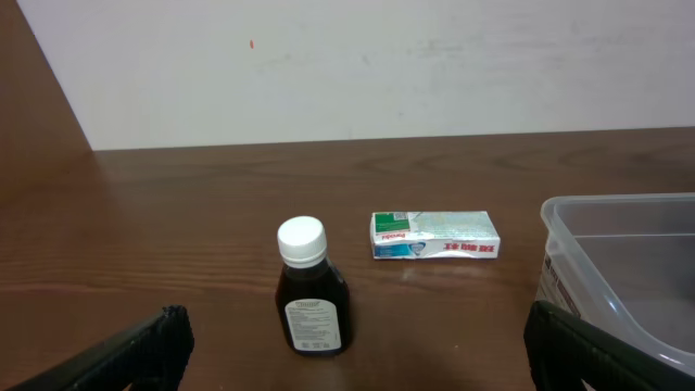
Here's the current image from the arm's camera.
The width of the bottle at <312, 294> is 4.8 centimeters.
